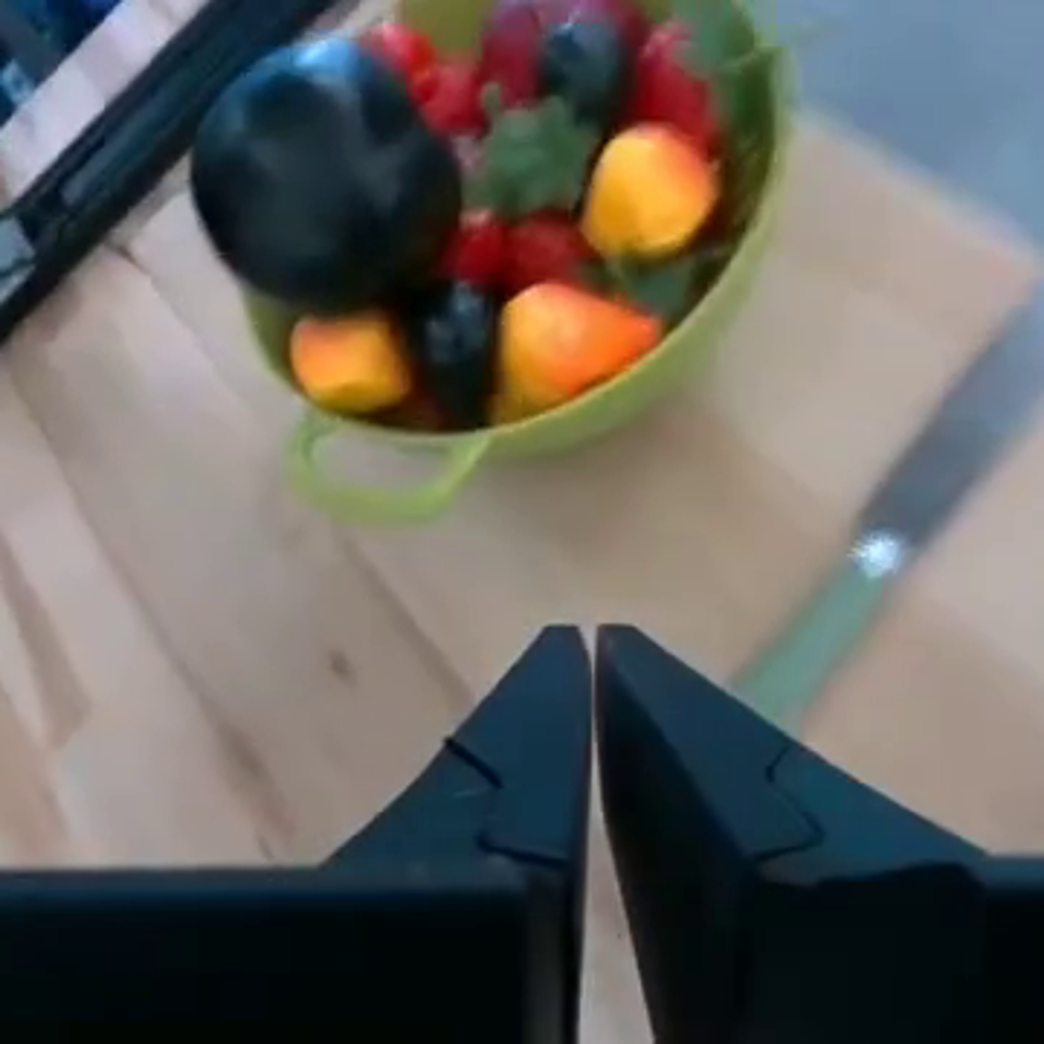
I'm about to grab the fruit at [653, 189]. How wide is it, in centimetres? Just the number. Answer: 2.8
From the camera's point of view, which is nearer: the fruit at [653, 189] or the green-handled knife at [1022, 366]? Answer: fruit
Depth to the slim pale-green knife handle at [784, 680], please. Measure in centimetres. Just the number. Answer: 23.3
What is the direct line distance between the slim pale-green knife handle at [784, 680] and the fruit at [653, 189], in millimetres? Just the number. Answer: 121
